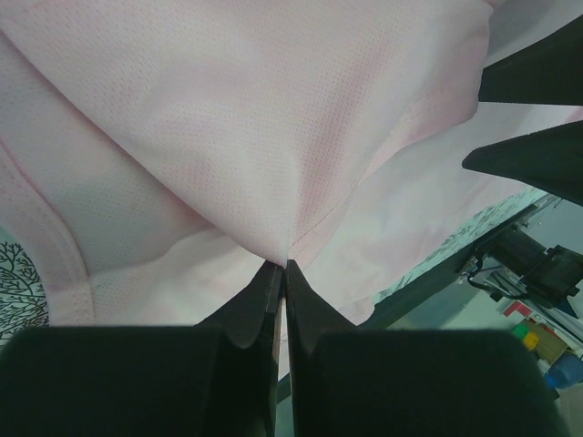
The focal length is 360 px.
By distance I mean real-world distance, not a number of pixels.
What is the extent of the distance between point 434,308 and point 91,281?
0.668 metres

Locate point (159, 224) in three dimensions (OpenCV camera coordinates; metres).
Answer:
(-0.047, 0.001, 0.135)

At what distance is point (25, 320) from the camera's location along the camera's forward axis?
0.420ft

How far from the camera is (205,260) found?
167 mm

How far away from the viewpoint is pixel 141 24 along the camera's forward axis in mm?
86

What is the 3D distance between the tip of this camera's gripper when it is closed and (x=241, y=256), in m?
0.038

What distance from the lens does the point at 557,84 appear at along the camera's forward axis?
0.174 meters

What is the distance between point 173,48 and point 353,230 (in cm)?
17.3

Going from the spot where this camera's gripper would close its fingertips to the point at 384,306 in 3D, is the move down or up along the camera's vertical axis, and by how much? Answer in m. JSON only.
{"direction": "down", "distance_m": 0.086}

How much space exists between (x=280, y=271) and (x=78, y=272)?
0.240ft

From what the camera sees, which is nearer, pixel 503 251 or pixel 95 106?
pixel 95 106

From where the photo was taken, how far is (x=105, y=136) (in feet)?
0.335

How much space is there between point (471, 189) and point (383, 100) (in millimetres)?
243

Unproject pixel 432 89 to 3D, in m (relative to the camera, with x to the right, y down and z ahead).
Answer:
(0.069, -0.061, 0.165)

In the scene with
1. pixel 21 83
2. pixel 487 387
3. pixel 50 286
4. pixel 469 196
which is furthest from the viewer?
pixel 469 196

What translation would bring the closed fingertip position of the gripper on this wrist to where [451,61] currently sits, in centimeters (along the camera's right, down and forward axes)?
(7.6, -8.9, 0.8)

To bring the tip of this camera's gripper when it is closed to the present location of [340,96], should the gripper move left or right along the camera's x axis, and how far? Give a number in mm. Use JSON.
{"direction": "right", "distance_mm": 22}

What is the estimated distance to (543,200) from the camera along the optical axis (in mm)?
638

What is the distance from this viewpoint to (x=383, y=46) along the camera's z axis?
131 millimetres

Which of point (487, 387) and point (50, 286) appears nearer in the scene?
point (487, 387)

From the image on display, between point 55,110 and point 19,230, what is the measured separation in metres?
0.040

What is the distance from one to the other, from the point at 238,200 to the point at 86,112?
52 mm

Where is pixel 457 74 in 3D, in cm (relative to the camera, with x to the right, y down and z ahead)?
(8.1, -6.9, 16.5)

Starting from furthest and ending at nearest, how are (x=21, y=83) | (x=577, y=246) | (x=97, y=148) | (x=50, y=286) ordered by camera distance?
(x=577, y=246) > (x=50, y=286) > (x=97, y=148) > (x=21, y=83)

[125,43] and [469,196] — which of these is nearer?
[125,43]

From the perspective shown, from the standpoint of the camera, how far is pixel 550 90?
0.584 feet

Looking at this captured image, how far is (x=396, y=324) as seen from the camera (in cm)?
55.6
